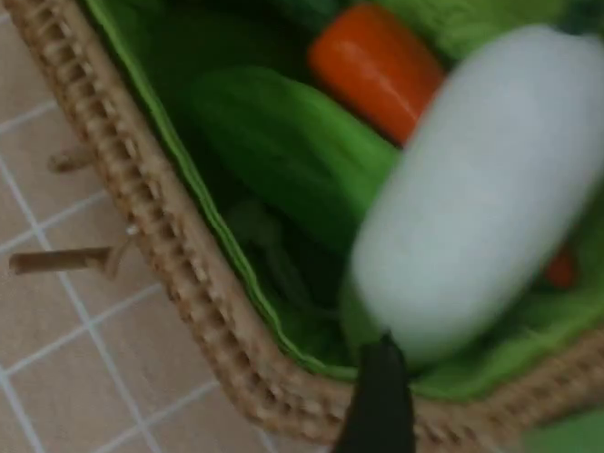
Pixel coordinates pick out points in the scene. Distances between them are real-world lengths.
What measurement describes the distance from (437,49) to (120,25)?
5.34 inches

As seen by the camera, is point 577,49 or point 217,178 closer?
point 577,49

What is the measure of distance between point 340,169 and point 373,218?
4.5cm

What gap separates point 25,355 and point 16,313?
20 millimetres

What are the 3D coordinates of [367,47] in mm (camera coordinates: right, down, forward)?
(28, -76, 347)

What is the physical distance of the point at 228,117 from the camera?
0.338m

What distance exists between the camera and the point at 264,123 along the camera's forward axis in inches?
13.32

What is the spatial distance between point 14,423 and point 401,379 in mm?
311

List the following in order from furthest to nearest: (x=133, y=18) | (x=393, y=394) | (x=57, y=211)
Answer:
(x=57, y=211), (x=133, y=18), (x=393, y=394)

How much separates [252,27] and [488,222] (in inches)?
6.19

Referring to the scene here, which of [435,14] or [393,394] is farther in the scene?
[435,14]

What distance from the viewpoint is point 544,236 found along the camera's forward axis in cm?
28.0

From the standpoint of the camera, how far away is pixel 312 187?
1.112ft

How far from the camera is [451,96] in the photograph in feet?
0.923

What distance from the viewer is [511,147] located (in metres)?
0.267

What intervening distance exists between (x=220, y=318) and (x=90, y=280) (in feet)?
0.457

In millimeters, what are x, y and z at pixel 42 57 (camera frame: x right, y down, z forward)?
(-92, -60, 291)

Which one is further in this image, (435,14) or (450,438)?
(435,14)

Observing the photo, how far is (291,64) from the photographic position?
1.212 ft

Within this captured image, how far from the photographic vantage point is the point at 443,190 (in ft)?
0.903

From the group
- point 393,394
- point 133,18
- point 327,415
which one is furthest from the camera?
point 133,18

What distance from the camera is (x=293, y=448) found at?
1.207 feet

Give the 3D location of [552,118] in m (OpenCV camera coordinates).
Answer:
(0.081, -0.035, 0.267)
